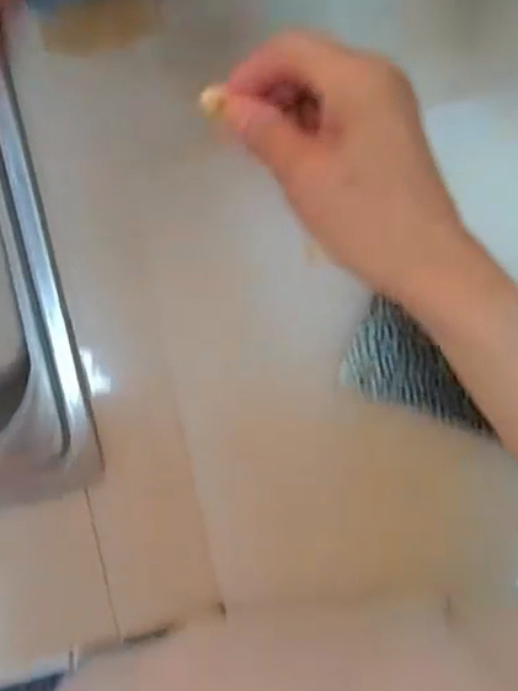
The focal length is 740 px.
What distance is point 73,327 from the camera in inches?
18.22

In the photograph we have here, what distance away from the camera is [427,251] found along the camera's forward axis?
0.272m

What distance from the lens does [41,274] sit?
0.452 meters

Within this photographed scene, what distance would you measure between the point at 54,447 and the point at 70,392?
0.038 meters

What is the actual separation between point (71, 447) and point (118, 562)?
80mm

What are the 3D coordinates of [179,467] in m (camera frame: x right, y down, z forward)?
(-0.052, 0.077, 0.485)

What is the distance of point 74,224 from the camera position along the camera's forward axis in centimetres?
45.2

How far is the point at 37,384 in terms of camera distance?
1.562 ft

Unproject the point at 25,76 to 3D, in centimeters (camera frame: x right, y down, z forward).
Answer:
(-14.1, -16.2, 42.8)

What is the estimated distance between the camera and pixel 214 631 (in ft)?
1.570

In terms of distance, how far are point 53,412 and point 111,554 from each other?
0.325 ft

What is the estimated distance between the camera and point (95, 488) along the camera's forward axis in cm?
48.1

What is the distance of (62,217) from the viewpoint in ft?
1.477

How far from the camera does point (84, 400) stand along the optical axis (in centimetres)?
47.2

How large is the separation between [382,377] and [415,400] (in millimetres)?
27

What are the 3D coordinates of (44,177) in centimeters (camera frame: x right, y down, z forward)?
(-13.3, -10.4, 44.5)

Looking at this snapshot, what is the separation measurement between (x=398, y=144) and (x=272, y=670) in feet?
0.938

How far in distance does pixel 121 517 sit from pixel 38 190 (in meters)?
0.214
